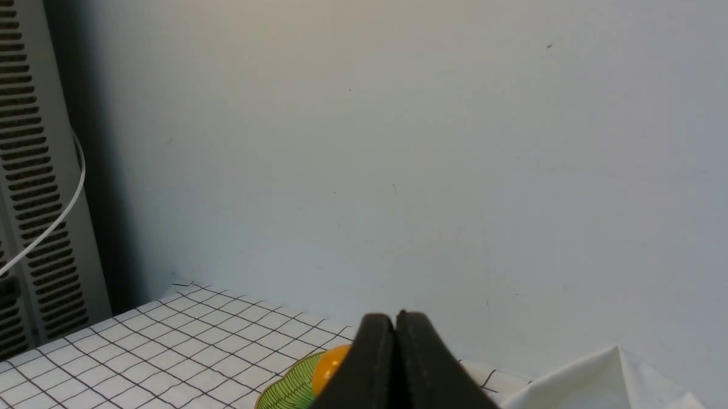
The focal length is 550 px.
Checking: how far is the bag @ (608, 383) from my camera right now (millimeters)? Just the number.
509
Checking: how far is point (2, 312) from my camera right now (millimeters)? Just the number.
814
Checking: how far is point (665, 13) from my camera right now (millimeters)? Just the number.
427
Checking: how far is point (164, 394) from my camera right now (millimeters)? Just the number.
604
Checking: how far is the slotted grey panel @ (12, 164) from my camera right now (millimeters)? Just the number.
818
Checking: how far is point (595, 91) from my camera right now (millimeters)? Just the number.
470
